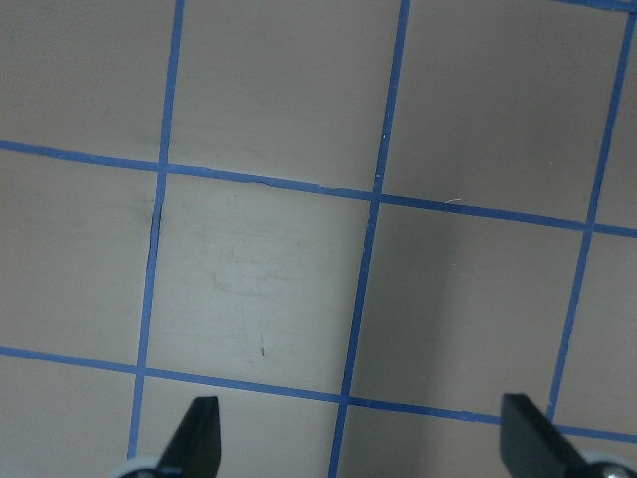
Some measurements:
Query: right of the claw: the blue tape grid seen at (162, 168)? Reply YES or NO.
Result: NO
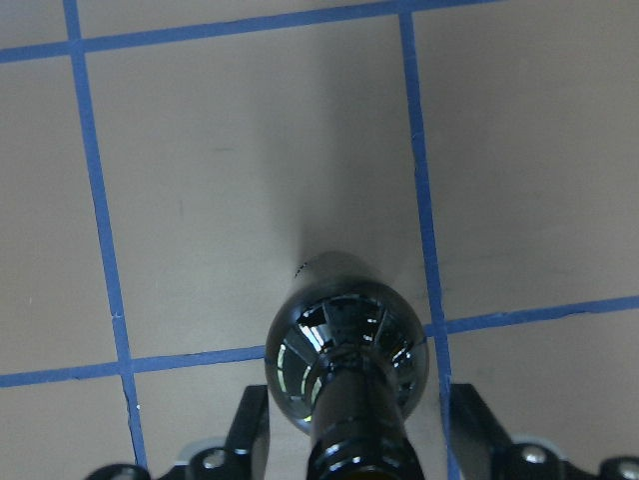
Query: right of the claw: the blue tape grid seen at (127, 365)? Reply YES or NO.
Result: NO
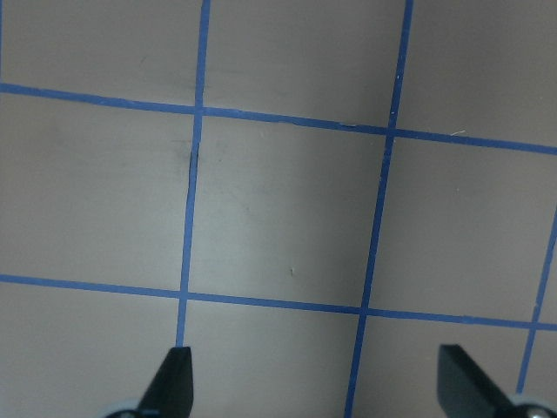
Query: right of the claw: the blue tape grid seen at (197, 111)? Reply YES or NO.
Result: NO
